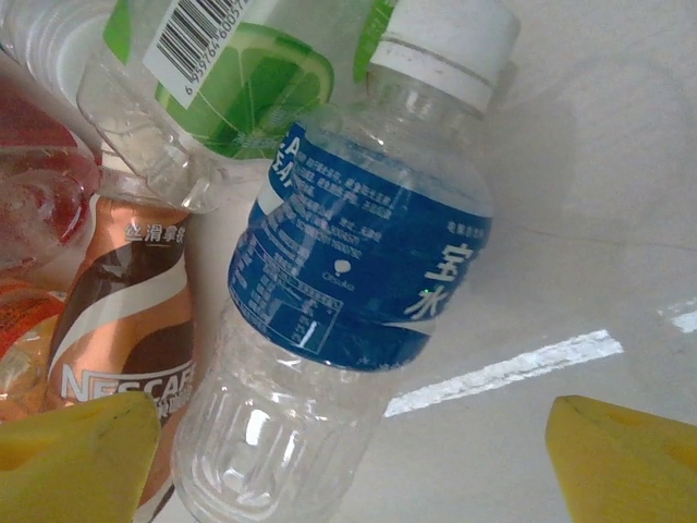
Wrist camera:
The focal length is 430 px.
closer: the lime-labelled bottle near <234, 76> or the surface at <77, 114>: the lime-labelled bottle near <234, 76>
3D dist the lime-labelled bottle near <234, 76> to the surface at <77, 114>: 131 mm
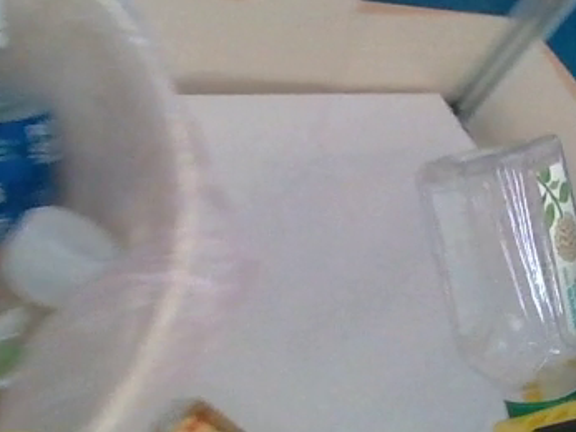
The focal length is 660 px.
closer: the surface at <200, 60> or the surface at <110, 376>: the surface at <110, 376>
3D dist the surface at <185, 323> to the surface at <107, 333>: 18 mm
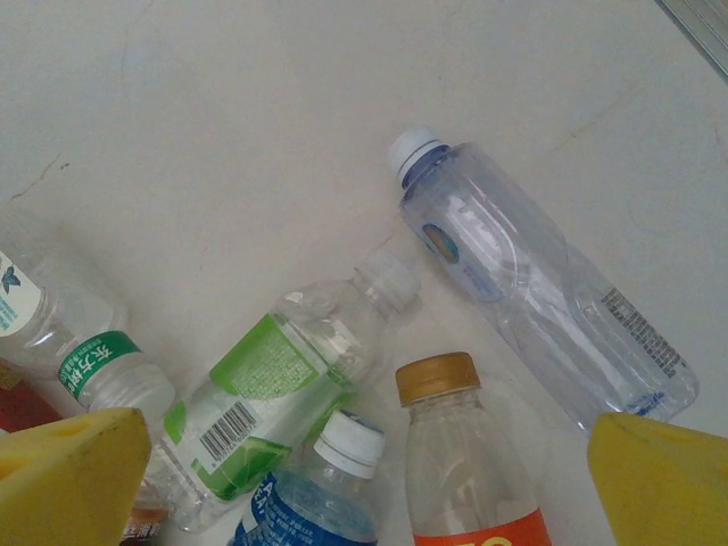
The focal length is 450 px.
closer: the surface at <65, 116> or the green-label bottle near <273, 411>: the green-label bottle near <273, 411>
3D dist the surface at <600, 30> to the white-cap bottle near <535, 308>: 202 mm
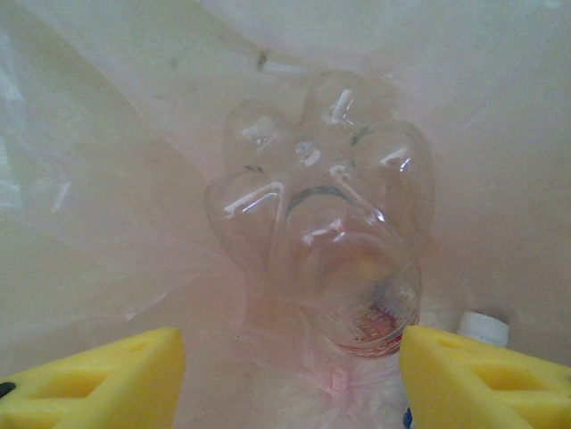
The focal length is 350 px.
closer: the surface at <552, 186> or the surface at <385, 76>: the surface at <552, 186>
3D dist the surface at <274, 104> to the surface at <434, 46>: 187 mm
